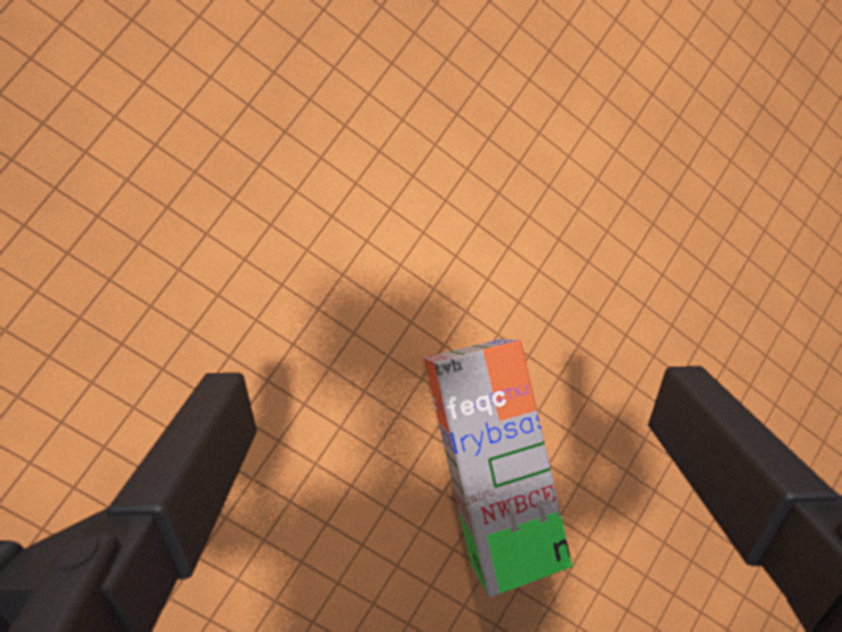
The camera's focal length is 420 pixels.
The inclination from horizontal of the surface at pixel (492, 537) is 0 degrees.
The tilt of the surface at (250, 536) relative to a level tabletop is 0 degrees.
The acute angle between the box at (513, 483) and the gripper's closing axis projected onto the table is 77 degrees.
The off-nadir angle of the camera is 10 degrees.
